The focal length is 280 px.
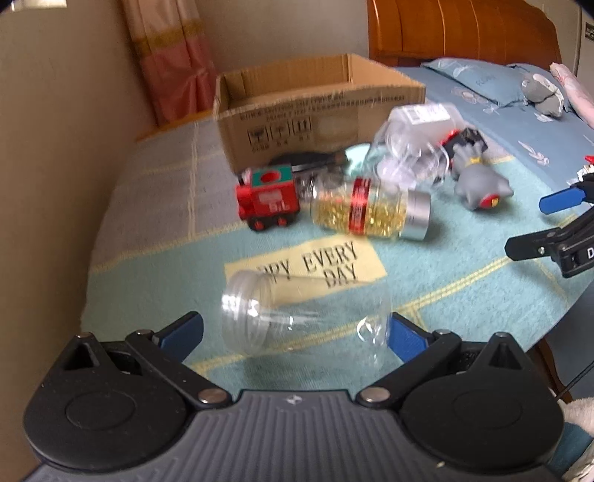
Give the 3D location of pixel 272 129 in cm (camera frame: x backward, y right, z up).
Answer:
(-27.0, -2.2, 12.5)

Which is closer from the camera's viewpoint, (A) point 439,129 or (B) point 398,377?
(B) point 398,377

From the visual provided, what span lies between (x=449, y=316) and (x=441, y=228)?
8.7cm

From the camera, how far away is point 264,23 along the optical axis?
33.42 inches

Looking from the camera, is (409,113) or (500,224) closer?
(500,224)

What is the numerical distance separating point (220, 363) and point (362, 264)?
0.127m

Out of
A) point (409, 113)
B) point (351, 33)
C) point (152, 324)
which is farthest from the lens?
point (351, 33)

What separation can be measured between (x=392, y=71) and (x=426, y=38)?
953mm

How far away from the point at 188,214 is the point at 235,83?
0.299 meters

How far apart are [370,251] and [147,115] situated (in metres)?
0.842

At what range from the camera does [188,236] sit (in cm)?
25.0

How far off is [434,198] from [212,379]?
0.819 ft

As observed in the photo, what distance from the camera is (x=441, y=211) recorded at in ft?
0.768

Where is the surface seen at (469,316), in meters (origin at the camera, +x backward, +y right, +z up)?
(-0.165, 0.126, -0.048)

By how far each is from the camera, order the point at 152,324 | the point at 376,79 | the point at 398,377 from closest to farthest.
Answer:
1. the point at 398,377
2. the point at 152,324
3. the point at 376,79

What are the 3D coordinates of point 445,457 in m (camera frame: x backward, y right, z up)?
(-0.036, 0.029, -0.040)

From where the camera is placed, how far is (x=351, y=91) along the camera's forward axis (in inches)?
10.05

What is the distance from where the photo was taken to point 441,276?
0.627 ft

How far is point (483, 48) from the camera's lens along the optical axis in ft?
2.872

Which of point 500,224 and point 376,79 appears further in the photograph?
point 376,79

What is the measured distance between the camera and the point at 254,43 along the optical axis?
2.975 ft

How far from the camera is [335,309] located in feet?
0.609

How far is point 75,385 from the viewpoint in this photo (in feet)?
0.163
